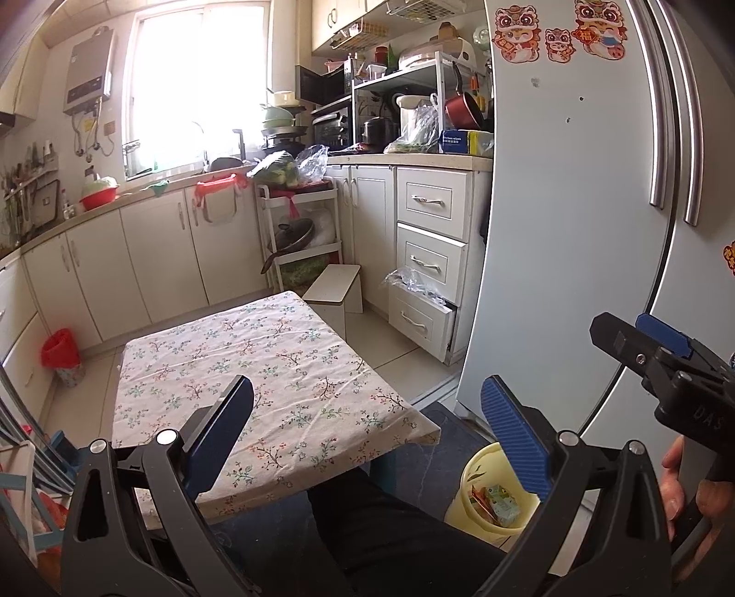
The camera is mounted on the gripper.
> Please tell me the depth of the spot at x=186, y=192 as seen from the camera. Measure in mm. Write numbers in words.
One thousand one hundred nineteen millimetres.
> Need depth of the spot at x=440, y=372 from the camera. Measure in mm. Write numbers in words.
One thousand sixty-three millimetres.
> Which of these two is further from the camera: the spot at x=397, y=221, the spot at x=235, y=497?
The spot at x=397, y=221.
> Tell me the distance from the viewpoint to the spot at x=330, y=274. Measure in mm. Write numbers in words.
One thousand two hundred ninety-six millimetres.
> From the camera's point of view, which is nearer: the spot at x=304, y=324 or the spot at x=227, y=88?
The spot at x=304, y=324.
> How distant is the spot at x=330, y=274 from the spot at x=227, y=88 in mm? Write numbers in words.
One thousand five hundred eighty-five millimetres.
